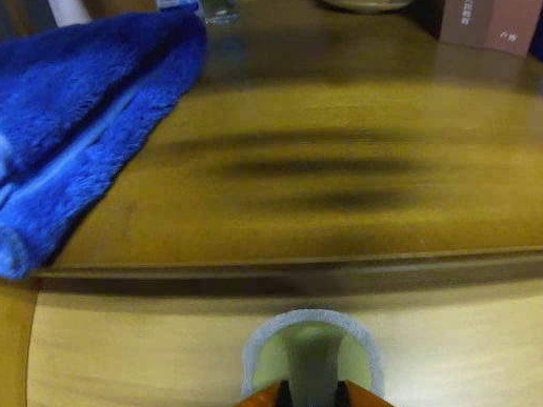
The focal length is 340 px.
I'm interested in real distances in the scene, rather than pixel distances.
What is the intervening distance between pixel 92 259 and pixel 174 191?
4.4cm

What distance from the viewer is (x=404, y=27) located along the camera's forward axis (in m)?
0.219

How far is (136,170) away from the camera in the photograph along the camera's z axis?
14.6 cm

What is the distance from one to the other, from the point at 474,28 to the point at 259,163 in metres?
0.200

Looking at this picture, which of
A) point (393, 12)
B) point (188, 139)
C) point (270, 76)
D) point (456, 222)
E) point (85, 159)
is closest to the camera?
point (456, 222)

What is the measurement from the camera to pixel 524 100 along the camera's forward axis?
0.488 feet

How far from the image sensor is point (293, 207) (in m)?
0.119

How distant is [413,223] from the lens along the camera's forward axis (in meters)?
0.108

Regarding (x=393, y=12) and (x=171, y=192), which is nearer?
(x=171, y=192)

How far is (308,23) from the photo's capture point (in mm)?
233

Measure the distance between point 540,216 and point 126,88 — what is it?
192 millimetres

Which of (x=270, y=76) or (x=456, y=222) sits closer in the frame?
(x=456, y=222)

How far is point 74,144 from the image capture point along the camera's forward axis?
131 millimetres

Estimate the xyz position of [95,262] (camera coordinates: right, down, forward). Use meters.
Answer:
(-0.068, 0.023, 0.118)

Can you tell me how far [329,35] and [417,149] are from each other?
0.141m

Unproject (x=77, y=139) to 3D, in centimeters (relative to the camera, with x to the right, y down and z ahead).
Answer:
(-8.6, -3.5, 13.3)

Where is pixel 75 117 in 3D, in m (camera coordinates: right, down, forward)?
(-0.085, -0.045, 0.127)

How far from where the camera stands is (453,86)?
0.523ft

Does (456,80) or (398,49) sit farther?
(398,49)

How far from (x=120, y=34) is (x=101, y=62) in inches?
0.96

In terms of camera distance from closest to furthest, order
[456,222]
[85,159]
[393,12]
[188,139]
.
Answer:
[456,222]
[85,159]
[188,139]
[393,12]

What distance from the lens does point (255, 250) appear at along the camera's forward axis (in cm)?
11.0

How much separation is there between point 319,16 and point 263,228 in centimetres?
23.1
